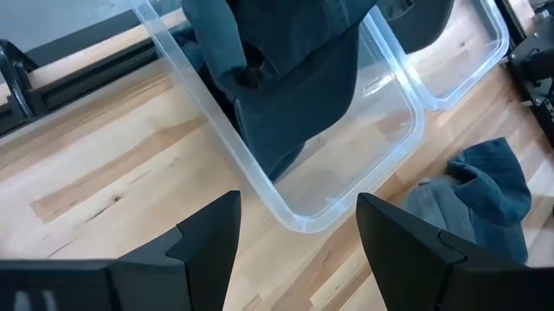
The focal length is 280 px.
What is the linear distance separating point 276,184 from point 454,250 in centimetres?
31.7

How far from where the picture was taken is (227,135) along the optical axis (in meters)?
0.213

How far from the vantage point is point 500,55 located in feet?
1.129

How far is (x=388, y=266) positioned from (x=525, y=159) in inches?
27.72

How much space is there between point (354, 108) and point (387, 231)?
1.246 ft

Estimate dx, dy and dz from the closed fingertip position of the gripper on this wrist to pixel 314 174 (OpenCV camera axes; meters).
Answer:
(0.040, 0.005, 0.291)

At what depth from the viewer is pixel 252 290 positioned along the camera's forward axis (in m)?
0.350

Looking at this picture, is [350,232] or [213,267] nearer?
[213,267]

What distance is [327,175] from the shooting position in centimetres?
40.8

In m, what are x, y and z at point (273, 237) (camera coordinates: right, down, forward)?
(-0.008, 0.104, 0.368)

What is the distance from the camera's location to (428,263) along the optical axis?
2.58 inches

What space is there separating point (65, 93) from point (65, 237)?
149 mm

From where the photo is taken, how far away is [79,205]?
29.4 cm

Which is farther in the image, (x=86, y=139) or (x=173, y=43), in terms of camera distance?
(x=86, y=139)

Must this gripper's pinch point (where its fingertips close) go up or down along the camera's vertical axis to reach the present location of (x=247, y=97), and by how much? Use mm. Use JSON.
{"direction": "up", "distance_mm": 75}

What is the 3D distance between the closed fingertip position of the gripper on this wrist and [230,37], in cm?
11.5

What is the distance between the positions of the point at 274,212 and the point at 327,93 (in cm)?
15.4

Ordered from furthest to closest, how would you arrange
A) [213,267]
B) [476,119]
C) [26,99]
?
[476,119], [26,99], [213,267]

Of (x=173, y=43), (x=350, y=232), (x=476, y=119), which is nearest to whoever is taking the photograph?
(x=173, y=43)

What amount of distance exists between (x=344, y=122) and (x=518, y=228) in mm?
322

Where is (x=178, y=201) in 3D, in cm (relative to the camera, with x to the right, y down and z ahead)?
(-11.9, 5.1, 33.1)

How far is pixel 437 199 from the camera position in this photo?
39.7 centimetres

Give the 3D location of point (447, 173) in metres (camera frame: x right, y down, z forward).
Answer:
(0.298, 0.027, 0.494)

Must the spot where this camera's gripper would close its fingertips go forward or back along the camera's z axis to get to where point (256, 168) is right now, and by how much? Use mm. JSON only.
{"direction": "forward", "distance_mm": 107}

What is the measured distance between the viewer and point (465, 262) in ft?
0.193

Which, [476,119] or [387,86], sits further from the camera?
[476,119]

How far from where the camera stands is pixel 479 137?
0.543 meters
